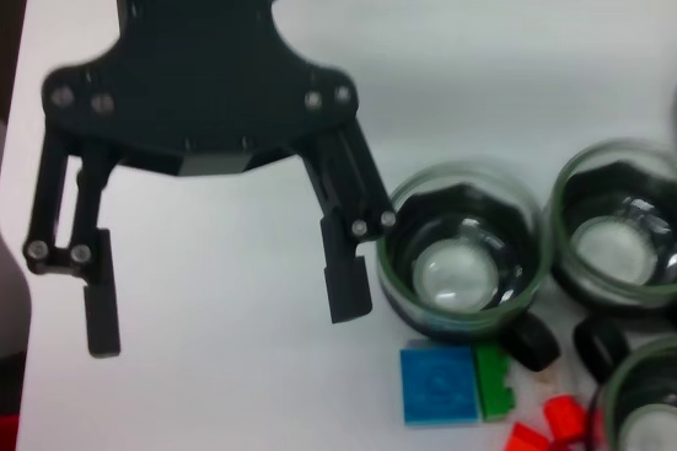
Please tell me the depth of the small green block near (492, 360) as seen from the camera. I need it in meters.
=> 0.328
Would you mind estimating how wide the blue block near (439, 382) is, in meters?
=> 0.031
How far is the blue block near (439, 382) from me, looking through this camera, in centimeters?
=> 32.6
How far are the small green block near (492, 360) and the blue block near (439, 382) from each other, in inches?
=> 1.0
